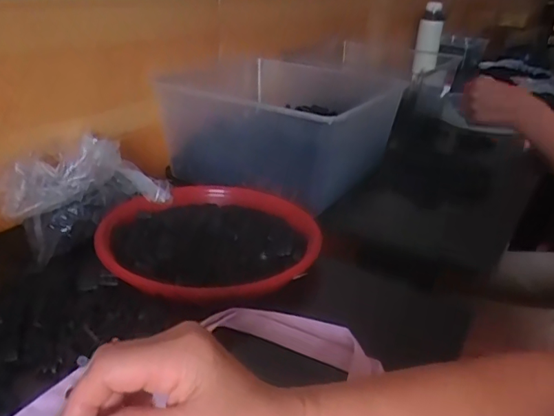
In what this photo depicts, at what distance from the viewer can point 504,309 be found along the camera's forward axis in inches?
34.11

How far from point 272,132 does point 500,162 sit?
48.1 centimetres

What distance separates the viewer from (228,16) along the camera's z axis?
4.119ft

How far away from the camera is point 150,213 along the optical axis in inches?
23.93

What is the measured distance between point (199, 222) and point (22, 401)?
0.863 feet

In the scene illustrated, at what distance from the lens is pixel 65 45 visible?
2.015 ft

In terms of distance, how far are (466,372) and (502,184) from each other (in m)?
0.66

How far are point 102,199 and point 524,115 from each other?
58.5 cm

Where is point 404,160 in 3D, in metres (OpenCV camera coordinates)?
(0.216, -0.080, 0.877)

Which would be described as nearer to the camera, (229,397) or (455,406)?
(229,397)

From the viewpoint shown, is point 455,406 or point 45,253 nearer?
point 455,406

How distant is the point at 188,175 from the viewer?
29.78 inches

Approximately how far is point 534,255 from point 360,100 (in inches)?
19.46

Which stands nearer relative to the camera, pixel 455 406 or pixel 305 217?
pixel 455 406

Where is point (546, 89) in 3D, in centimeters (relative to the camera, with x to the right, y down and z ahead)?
(80.6, -35.3, 154.6)

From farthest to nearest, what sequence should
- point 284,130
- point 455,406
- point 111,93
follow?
point 111,93 → point 284,130 → point 455,406

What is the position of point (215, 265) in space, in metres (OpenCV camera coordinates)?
(-0.059, 0.055, 0.495)

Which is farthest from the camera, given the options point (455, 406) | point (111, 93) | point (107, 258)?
point (111, 93)

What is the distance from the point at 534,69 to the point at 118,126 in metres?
1.71

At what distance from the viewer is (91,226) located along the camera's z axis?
1.850ft

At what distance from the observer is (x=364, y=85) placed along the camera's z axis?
2.721ft

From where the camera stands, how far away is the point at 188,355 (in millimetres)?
263

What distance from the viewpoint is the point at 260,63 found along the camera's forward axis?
87.6cm
